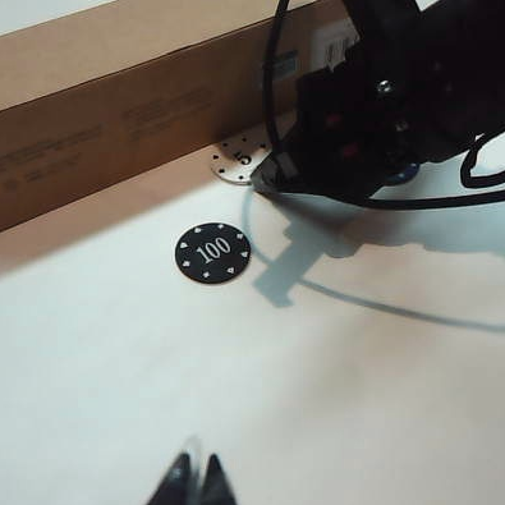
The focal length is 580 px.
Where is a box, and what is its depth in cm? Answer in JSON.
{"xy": [30, 119], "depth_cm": 27.2}
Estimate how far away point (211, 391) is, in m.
0.25
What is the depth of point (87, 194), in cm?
31.9
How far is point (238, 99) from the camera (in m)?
0.34
